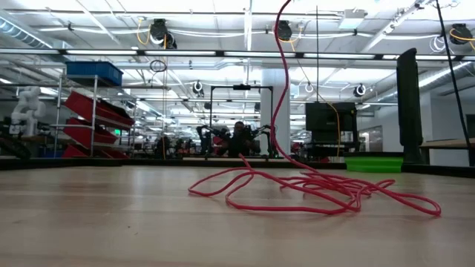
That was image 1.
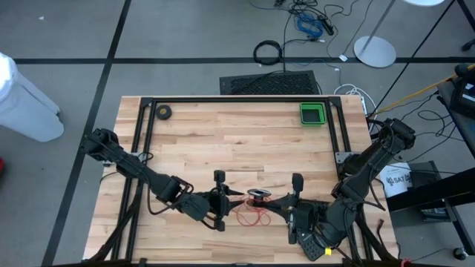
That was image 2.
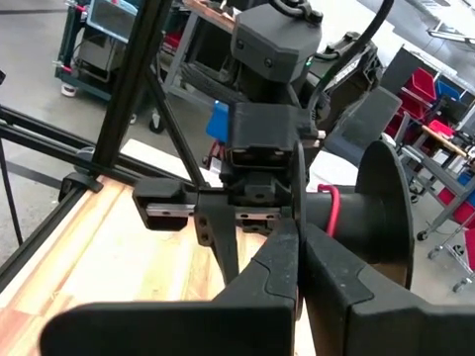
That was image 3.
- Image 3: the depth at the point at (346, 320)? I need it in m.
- 0.059 m
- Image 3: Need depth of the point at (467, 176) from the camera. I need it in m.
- 3.133 m
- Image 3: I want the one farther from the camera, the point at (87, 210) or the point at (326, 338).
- the point at (87, 210)
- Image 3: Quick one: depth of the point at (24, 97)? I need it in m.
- 2.127 m
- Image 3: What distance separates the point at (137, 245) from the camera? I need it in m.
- 0.538 m
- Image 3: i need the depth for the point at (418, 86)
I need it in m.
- 4.127 m
